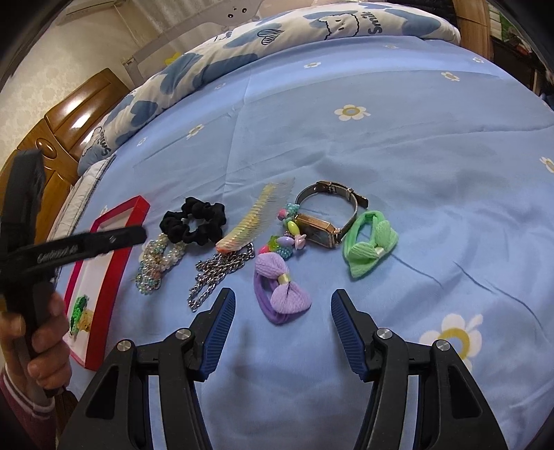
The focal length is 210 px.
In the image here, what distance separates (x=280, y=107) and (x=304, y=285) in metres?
0.31

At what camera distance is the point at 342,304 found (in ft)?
0.34

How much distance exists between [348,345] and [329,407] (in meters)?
0.06

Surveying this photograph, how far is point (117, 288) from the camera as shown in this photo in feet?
0.75

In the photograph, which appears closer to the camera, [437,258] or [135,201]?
[437,258]

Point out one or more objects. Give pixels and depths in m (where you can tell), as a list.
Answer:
- blue flowered bedsheet (416,145): 0.187 m
- green bow tie (371,246)
- comb (256,222): 0.200 m
- purple bow hair tie (282,294)
- wooden headboard (69,121)
- watch (324,225): 0.154 m

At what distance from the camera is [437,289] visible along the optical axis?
0.11m

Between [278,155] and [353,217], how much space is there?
0.449 ft

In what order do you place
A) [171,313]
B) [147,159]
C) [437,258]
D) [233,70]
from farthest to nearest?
[233,70] > [147,159] > [171,313] > [437,258]

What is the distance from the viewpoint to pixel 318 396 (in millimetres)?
106

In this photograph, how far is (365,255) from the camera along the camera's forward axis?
13.4cm

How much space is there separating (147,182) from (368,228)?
1.366ft

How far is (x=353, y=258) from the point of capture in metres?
0.14

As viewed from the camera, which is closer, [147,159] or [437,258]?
[437,258]

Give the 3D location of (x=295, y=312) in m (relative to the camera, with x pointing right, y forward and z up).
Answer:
(0.009, 0.135, -0.049)

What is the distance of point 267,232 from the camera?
0.19 meters

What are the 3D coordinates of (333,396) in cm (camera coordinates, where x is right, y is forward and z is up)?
(3.2, 10.3, -9.9)

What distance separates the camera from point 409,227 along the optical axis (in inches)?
5.79
